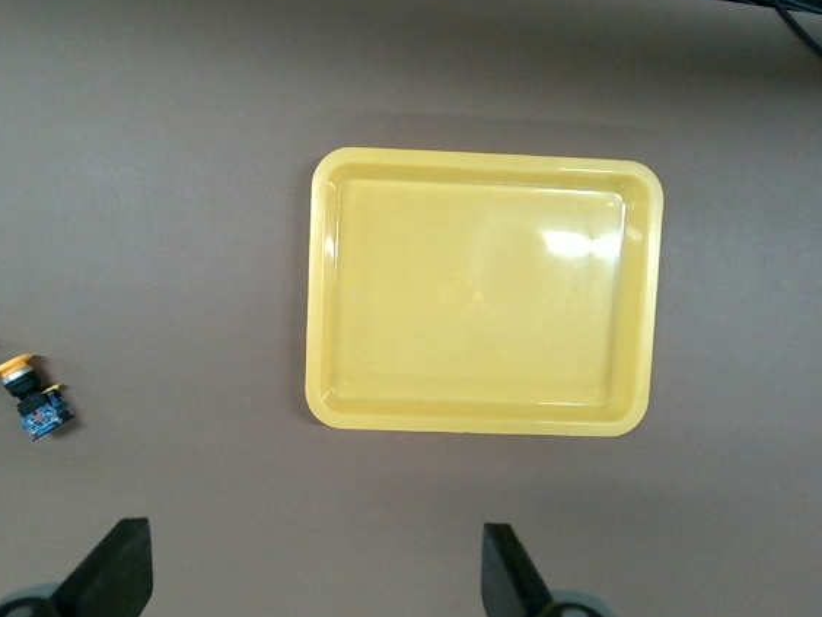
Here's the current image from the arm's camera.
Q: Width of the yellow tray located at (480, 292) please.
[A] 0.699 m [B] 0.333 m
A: B
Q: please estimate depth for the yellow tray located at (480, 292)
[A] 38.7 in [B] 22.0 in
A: B
